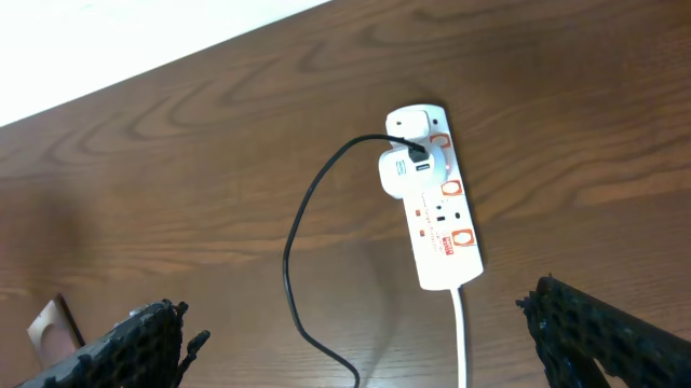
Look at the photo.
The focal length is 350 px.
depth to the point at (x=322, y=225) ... 44.1 centimetres
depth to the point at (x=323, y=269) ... 42.9 centimetres
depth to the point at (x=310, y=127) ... 47.7 centimetres
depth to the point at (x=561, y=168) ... 36.5 centimetres
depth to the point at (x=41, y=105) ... 66.1 centimetres
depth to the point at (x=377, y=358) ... 38.7 centimetres
